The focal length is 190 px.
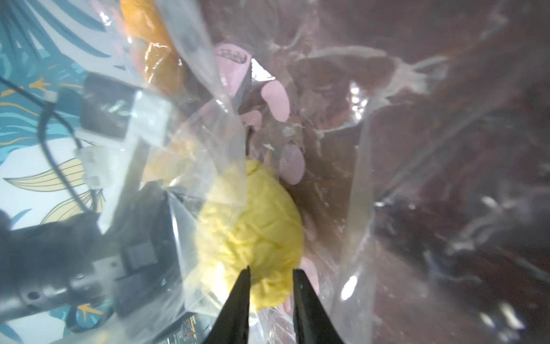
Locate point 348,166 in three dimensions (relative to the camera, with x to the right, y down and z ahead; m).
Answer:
(0.042, -0.002, 0.105)

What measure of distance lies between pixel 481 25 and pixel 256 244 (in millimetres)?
119

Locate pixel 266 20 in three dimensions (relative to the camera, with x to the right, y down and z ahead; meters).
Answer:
(-0.002, -0.097, 0.134)

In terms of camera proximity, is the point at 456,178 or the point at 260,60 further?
the point at 260,60

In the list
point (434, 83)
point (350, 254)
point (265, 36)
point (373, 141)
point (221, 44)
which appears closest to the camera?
point (434, 83)

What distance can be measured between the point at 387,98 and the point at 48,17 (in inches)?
27.50

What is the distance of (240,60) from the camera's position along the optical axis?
17.0 centimetres

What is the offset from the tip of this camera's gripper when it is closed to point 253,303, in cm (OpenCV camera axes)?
(-1.0, 1.8, 1.1)

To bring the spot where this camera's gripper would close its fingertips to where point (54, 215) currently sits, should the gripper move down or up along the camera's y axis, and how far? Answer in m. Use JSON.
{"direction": "down", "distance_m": 0.060}

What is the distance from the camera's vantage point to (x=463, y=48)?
63mm

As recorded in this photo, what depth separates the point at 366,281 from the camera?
0.355 ft

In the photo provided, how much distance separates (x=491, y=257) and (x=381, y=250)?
3.8cm

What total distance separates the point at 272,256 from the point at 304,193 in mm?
47

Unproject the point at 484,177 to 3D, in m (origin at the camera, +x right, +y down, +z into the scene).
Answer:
(0.072, 0.003, 0.064)

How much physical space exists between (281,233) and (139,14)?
0.890 feet

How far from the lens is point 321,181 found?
0.12m

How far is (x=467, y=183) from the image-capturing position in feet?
0.22

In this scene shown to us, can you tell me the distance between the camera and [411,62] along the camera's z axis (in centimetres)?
7.4

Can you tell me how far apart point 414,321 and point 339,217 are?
5.4 centimetres

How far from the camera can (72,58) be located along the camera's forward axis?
0.46 metres

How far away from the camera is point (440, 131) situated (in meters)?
0.07

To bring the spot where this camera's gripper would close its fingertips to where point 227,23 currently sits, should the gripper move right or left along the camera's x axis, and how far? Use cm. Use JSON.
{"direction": "left", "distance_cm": 4.0}

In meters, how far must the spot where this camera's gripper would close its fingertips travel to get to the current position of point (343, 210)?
0.05

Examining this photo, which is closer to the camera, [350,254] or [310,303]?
[310,303]

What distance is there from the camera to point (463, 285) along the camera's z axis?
7.4 centimetres

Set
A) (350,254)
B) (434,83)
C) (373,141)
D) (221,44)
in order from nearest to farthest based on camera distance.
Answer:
(434,83)
(373,141)
(350,254)
(221,44)
